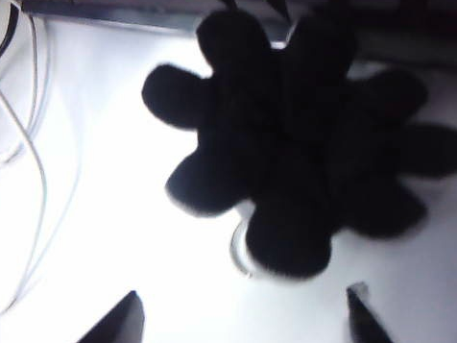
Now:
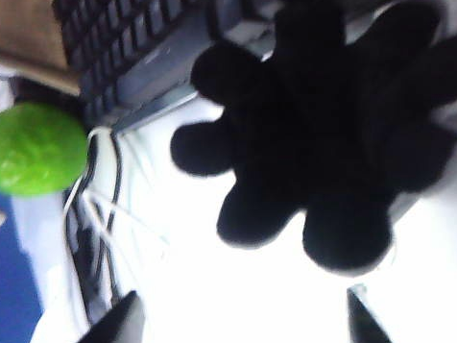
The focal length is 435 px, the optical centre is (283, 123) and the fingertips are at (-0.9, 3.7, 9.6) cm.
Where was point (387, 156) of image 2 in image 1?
[354, 195]
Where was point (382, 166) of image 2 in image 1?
[345, 201]
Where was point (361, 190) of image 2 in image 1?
[318, 212]
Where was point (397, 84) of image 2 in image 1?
[381, 137]
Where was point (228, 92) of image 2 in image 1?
[228, 60]
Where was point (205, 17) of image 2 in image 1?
out of view
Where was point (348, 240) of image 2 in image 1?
[294, 250]
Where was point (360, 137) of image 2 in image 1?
[330, 165]
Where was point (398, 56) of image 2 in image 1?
[386, 113]
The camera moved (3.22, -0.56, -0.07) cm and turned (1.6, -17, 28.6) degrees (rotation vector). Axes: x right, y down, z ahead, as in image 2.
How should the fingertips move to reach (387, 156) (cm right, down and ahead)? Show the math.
In image 1: (354, 195)
Lens distortion: small
Without the rotation = (354, 195) rotated by (-1.6, 17, -28.6) degrees = (526, 134)
Disparity in x = 526 − 387 = 139 px
Pixels from centre = 526 − 283 = 243 px
Depth = (focal length × move right − pixels from centre × move ahead) / disparity = (435 × 3.22 − 243 × (-0.07)) / 139 = (1400.7 − (-17.01)) / 139 = 1417.71 / 139 = 10.2 cm
Right of the camera = (x − centre x) × depth / focal length = (387 − 283) × 10.2 / 435 = 2.4 cm
Down from the camera = (y − centre y) × depth / focal length = (156 − 123) × 10.2 / 435 = 0.8 cm
From the fingertips = (right, down, depth) − fingertips = (2.4, 0.8, 10.2) − (-0.9, 3.7, 9.6) = (3.3, -2.9, 0.6) cm
Is that point where the fingertips would close? no
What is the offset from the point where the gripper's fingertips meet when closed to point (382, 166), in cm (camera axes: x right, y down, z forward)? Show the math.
In image 1: (345, 201)
Lens distortion: small
Without the rotation = (345, 201) rotated by (-1.6, 17, -28.6) degrees = (520, 144)
Disparity in x = 520 − 382 = 138 px
Pixels from centre = 520 − 283 = 237 px
Depth = (focal length × move right − pixels from centre × move ahead) / disparity = (435 × 3.22 − 237 × (-0.07)) / 138 = (1400.7 − (-16.59)) / 138 = 1417.29 / 138 = 10.3 cm
Right of the camera = (x − centre x) × depth / focal length = (382 − 283) × 10.3 / 435 = 2.3 cm
Down from the camera = (y − centre y) × depth / focal length = (166 − 123) × 10.3 / 435 = 1.0 cm
From the fingertips = (right, down, depth) − fingertips = (2.3, 1.0, 10.3) − (-0.9, 3.7, 9.6) = (3.2, -2.7, 0.7) cm
Is that point where the fingertips would close? no
